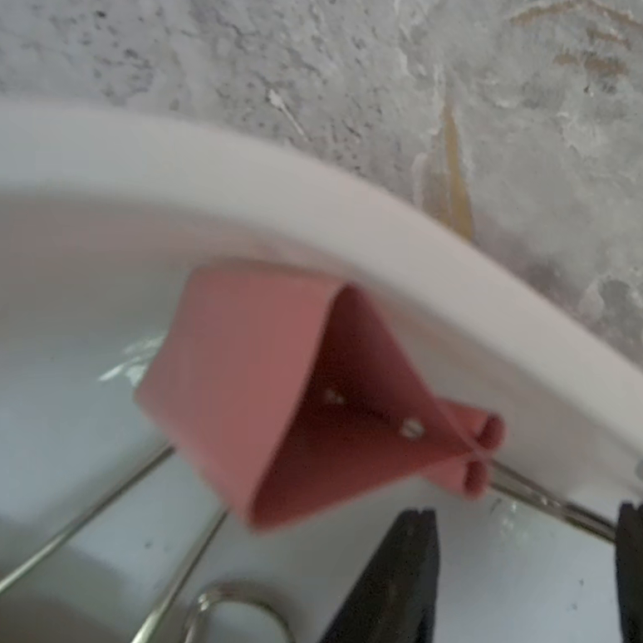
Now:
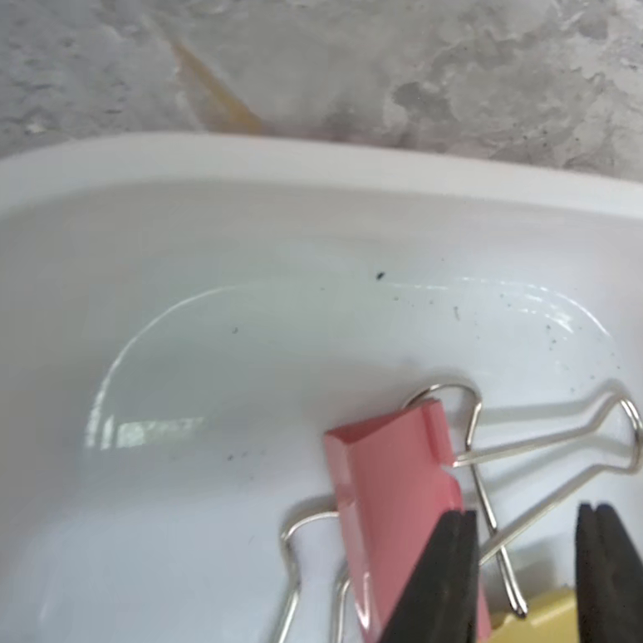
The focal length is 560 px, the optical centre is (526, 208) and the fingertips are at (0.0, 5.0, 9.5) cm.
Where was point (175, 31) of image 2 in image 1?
[455, 97]
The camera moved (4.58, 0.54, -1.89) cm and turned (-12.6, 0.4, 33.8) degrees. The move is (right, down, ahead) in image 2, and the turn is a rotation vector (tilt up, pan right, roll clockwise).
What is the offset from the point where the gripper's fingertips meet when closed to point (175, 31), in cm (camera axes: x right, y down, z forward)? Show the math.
Same point in image 1: (455, 97)
Lens distortion: small
With the camera's turn undone = (455, 97) rotated by (12.6, -0.4, -33.8) degrees = (357, 33)
Parallax in x = 357 - 175 = 182 px
Pixels from centre = 357 - 526 = -169 px
Depth = (focal length * move right - pixels from centre * move ahead) / parallax = (560 * 4.58 - (-169) * (-1.89)) / 182 = (2564.8 - 319.41) / 182 = 2245.39 / 182 = 12.3 cm
Right of the camera ~ -7.7 cm
Down from the camera ~ -3.7 cm
From the fingertips = (right, down, depth) - fingertips = (-7.7, -3.7, 12.3) - (0.0, 5.0, 9.5) = (-7.7, -8.7, 2.8) cm
Between the fingers? no
